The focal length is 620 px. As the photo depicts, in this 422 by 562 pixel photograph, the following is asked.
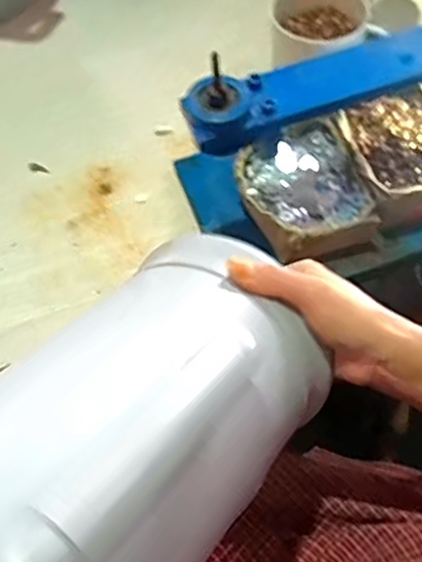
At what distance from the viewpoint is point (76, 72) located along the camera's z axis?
0.788 meters

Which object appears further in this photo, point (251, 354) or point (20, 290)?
point (20, 290)

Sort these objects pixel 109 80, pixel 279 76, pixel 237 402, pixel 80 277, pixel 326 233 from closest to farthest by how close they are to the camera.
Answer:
pixel 237 402, pixel 279 76, pixel 326 233, pixel 80 277, pixel 109 80

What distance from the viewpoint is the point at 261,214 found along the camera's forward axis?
600 mm

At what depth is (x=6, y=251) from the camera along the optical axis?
0.658 meters

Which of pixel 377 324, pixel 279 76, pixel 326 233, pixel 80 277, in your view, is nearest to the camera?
pixel 377 324

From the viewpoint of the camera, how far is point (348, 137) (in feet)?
2.046

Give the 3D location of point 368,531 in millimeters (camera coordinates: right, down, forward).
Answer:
(141, 223, 547)

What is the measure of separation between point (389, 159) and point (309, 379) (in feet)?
0.951

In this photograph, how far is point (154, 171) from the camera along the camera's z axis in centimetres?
69.7

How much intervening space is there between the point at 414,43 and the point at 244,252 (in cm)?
25.0

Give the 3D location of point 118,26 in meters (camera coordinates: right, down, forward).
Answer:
(-0.119, -0.331, 0.818)

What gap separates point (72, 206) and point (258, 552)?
402 mm

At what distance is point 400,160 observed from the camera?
605 mm

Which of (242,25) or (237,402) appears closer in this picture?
(237,402)

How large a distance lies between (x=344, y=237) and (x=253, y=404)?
26.5 centimetres

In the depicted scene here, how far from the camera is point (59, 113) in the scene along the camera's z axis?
757 millimetres

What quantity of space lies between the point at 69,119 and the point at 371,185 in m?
0.374

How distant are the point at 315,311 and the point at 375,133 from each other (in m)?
0.291

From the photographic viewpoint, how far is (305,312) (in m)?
0.410

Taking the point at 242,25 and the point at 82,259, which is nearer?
the point at 82,259

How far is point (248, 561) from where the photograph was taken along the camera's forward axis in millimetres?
543

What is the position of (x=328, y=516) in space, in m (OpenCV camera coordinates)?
(0.113, 0.225, 0.589)
